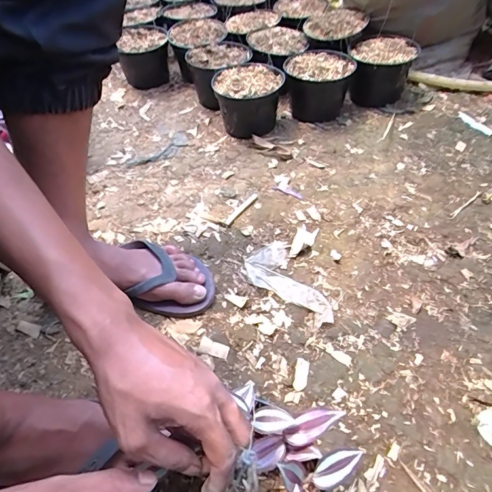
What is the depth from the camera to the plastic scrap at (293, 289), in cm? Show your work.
Edges: (259, 248), (318, 327)
Real size across the view ≈ 14.7 cm
Size in the image = √((318 − 259)² + (327 − 248)²) = 99 px
Focal length ≈ 370 px
Distance = focal length × real size / size in the image = 370 × 14.7 / 99 = 54.9 cm
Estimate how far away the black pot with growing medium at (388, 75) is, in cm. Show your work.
Edges: (383, 34), (383, 107)
Real size across the view ≈ 16.4 cm
Size in the image = 107 − 34 = 73 px
Distance = focal length × real size / size in the image = 370 × 16.4 / 73 = 83.1 cm
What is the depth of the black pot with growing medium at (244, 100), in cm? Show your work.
Edges: (248, 62), (248, 138)
Real size across the view ≈ 16.6 cm
Size in the image = 138 − 62 = 76 px
Distance = focal length × real size / size in the image = 370 × 16.6 / 76 = 80.8 cm
